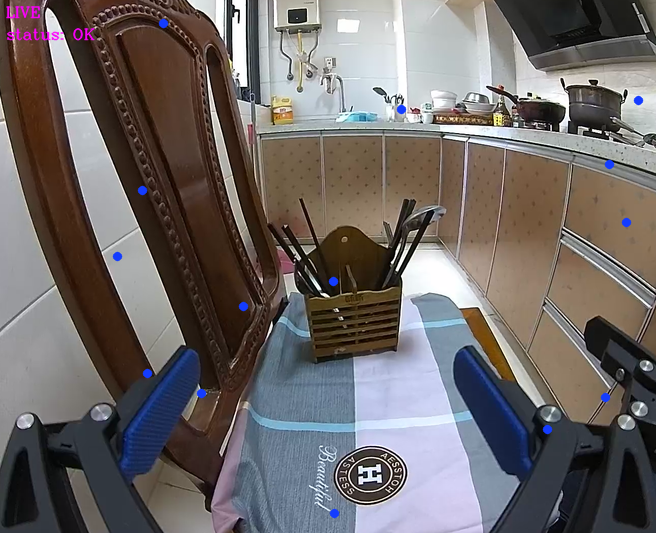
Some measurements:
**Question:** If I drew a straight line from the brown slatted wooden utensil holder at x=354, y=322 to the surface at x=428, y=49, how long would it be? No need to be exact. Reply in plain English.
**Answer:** I'd say 208cm.

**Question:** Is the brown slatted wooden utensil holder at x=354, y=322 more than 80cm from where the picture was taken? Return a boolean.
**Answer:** False

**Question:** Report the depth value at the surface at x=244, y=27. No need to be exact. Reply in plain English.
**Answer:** 175cm.

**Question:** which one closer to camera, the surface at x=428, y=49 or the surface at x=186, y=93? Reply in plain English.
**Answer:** Looks like the surface at x=186, y=93.

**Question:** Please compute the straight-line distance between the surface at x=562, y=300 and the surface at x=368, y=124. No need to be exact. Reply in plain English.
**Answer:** Somewhere around 148cm.

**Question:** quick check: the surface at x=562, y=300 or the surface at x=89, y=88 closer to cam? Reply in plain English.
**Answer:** The surface at x=89, y=88 sits closer.

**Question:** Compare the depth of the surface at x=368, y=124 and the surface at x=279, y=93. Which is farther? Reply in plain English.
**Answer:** Farther: the surface at x=279, y=93

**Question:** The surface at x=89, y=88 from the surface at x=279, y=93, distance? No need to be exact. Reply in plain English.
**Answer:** ~230cm

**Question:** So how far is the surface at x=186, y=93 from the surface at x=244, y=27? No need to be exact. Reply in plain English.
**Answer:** Estimated: 215cm.

